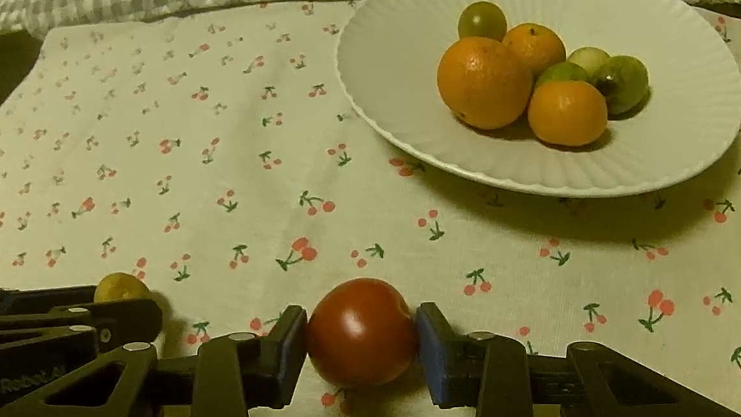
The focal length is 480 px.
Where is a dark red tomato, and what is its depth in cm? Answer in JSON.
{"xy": [361, 332], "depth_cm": 12.9}
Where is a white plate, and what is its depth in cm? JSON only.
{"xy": [400, 32], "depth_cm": 26.3}
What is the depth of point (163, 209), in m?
0.24
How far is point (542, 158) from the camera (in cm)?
19.2
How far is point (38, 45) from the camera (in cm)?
47.3
